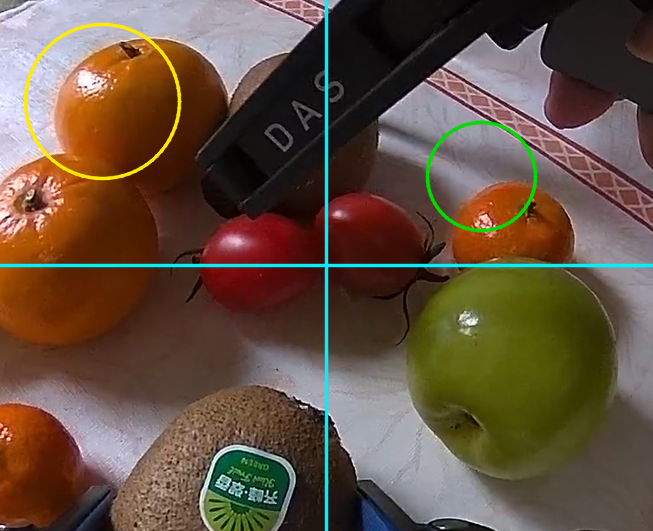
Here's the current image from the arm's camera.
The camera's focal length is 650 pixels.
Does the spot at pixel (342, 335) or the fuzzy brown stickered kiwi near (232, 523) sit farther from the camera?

The spot at pixel (342, 335).

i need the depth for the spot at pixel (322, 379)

Approx. 18.4 cm.

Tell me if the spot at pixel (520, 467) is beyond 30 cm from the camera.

No.

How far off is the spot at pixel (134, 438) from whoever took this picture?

Approx. 17.1 cm.

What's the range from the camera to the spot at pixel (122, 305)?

Approx. 17.8 cm.

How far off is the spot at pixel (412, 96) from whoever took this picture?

Approx. 26.6 cm.

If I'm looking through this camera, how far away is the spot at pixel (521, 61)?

Approx. 26.5 cm.

